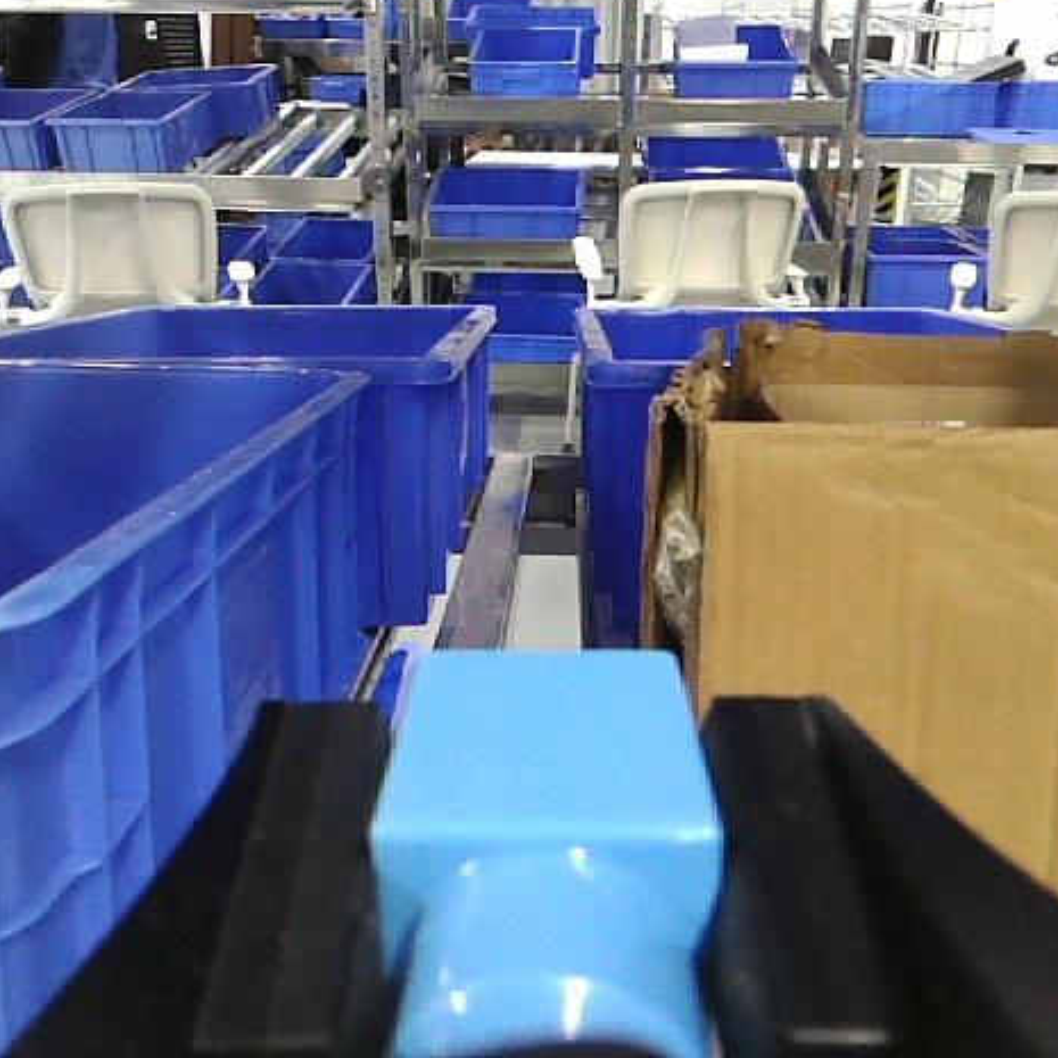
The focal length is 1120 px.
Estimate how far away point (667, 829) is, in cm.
8.9
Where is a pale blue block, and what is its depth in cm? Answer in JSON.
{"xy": [540, 751], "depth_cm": 10.0}
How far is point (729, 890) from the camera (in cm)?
8.8
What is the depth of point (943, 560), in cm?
32.8
